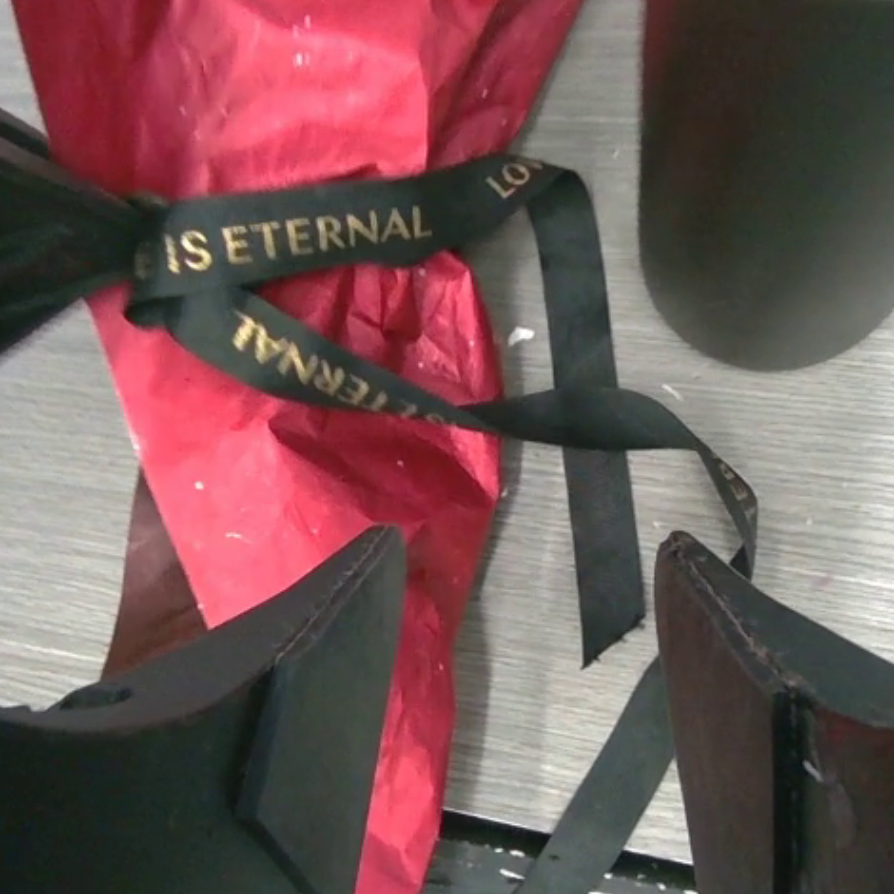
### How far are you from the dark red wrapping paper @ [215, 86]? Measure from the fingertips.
0.172 m.

